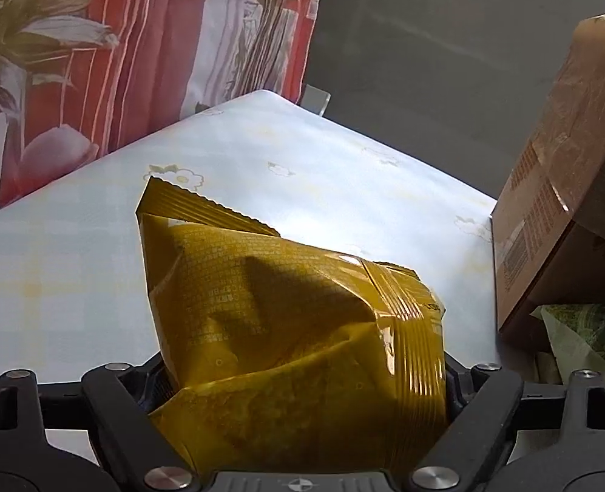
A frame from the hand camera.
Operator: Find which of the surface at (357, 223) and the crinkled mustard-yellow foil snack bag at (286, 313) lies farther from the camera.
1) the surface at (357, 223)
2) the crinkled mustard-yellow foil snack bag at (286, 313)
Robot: 1)
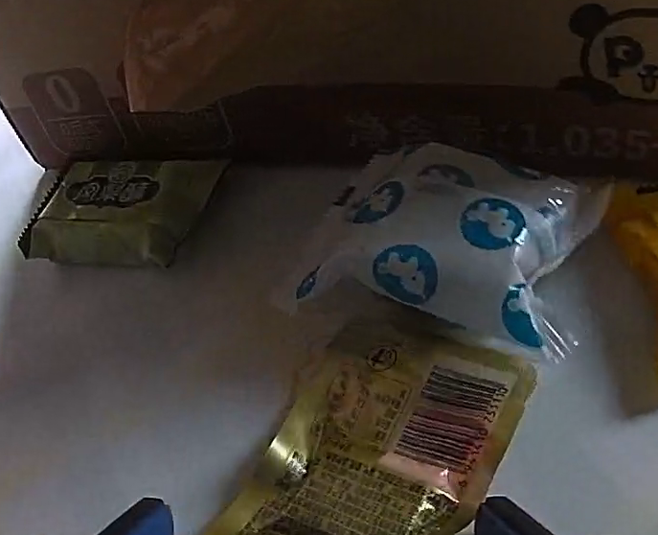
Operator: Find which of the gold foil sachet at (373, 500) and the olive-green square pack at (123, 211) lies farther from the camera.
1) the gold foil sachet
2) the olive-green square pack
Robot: 2)
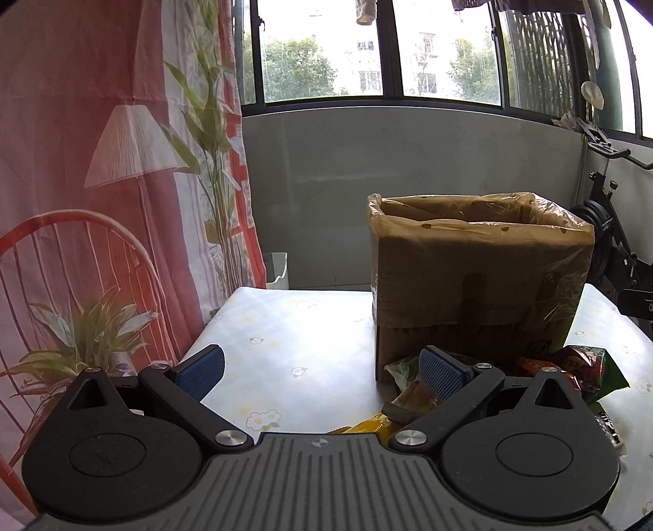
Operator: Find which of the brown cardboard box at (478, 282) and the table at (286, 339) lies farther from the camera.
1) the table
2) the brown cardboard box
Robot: 1)
